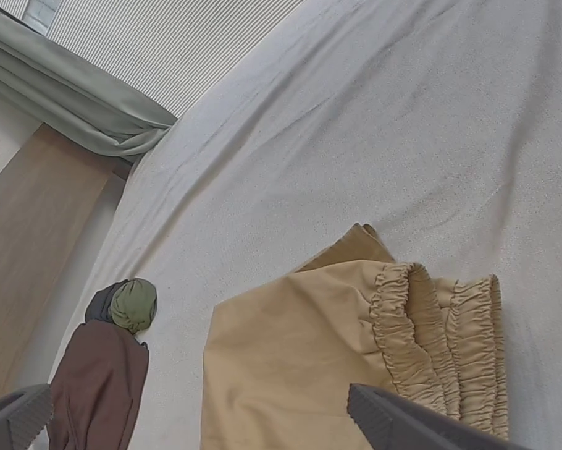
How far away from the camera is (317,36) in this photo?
67.0 cm

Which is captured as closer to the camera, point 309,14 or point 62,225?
point 309,14

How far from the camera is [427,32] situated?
15.74 inches

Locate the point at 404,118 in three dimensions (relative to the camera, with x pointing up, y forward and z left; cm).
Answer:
(11.9, 35.8, -14.3)

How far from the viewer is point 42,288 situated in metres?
0.857

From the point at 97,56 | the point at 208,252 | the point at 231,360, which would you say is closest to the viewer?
the point at 231,360

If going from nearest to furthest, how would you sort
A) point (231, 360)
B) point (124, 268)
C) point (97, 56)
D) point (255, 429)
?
point (255, 429)
point (231, 360)
point (124, 268)
point (97, 56)

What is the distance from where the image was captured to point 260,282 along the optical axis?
15.04 inches

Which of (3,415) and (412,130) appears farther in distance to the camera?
(412,130)

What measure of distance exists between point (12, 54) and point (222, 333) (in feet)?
4.475

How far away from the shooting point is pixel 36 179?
3.253 feet

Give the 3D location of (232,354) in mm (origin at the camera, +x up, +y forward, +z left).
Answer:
(-128, 302, 44)

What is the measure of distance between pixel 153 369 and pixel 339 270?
34.8 cm

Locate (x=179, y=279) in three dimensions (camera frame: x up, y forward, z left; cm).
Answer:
(-9.4, 52.2, 17.1)

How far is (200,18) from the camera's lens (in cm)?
107.0

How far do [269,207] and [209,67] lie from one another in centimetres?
101.9

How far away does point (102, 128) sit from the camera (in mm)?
1174

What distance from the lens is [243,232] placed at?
46.4 centimetres

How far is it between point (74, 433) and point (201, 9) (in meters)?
1.340

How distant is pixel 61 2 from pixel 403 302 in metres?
1.492

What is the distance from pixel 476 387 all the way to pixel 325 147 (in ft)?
1.089

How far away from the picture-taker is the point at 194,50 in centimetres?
115.7

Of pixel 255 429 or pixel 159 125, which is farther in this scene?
pixel 159 125
